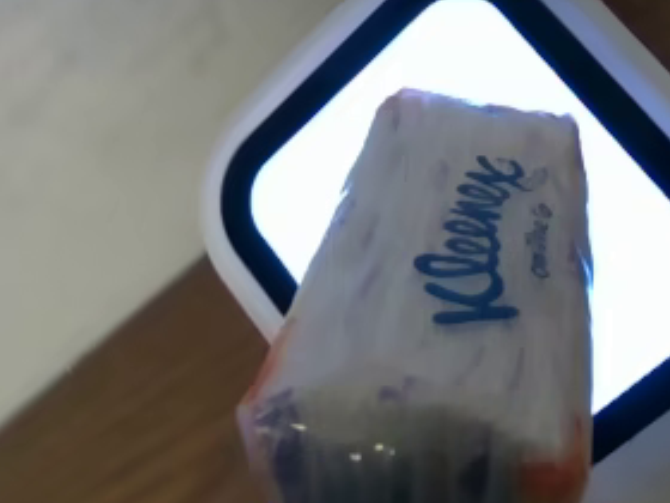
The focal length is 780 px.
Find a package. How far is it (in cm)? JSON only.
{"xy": [415, 405], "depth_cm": 5.8}
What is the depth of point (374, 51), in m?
0.144
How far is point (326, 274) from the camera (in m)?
0.068
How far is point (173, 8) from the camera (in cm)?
19.0
